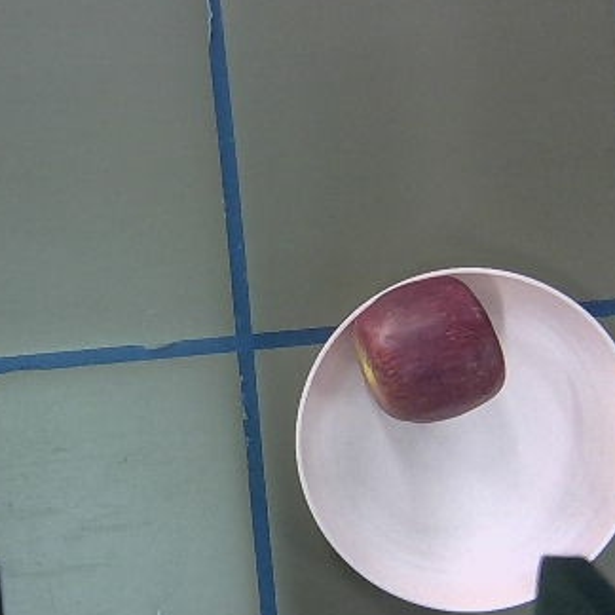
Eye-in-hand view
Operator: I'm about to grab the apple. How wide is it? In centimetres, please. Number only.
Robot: 7.0
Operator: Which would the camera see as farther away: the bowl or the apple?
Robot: bowl
